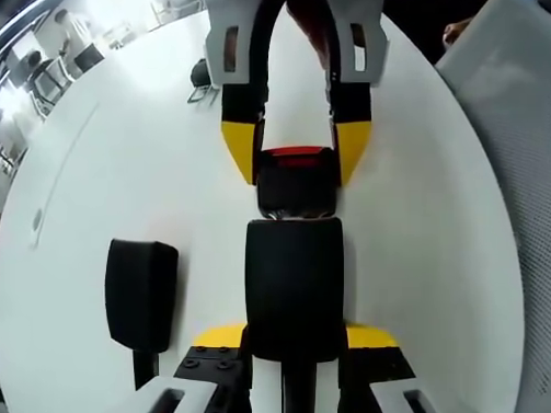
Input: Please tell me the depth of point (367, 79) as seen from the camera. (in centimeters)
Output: About 10.7 centimeters
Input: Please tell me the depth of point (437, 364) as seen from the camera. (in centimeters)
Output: About 9.2 centimeters
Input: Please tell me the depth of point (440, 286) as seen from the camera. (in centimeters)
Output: About 11.3 centimeters
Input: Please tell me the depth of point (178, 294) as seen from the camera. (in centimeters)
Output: About 13.9 centimeters
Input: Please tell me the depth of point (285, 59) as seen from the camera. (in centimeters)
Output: About 23.5 centimeters
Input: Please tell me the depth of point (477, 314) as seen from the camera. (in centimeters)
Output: About 9.8 centimeters
